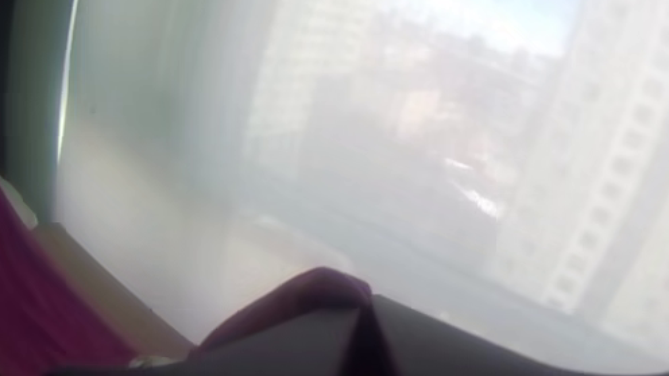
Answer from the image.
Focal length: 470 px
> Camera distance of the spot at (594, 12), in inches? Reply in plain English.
Its depth is about 21.2 inches.
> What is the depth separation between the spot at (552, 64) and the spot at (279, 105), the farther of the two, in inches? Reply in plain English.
Something like 9.3 inches.
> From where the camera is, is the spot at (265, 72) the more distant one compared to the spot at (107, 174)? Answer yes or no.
no
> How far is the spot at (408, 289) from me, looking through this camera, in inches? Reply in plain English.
Somewhere near 30.5 inches.
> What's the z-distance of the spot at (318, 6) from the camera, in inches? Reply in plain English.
Looks like 29.4 inches.
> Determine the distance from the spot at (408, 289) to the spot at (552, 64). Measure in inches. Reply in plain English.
They're about 17.2 inches apart.
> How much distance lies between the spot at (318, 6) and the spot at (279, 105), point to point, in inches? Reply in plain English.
I'd say 7.5 inches.
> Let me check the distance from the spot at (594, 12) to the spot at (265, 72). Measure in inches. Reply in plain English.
They're about 22.2 inches apart.
